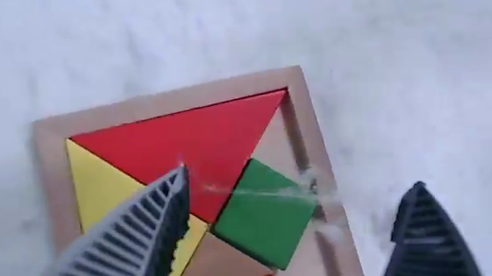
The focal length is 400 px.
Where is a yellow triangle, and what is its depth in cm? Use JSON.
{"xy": [98, 184], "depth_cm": 15.3}
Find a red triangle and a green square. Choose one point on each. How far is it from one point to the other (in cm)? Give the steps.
Red triangle: pixel (195, 138), depth ≈ 16.3 cm
Green square: pixel (264, 210), depth ≈ 16.1 cm
Difference across the image ≈ 4.1 cm
Depth difference = 16.3 − 16.1 = 0.2 cm
Distance = √(difference across the image² + depth difference²) = √(4.1² + 0.2²) = 4.1 cm
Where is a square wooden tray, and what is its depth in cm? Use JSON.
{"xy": [160, 104], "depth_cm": 16.4}
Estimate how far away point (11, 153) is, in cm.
15.8
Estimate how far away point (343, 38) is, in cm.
19.5
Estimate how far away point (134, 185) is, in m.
0.155
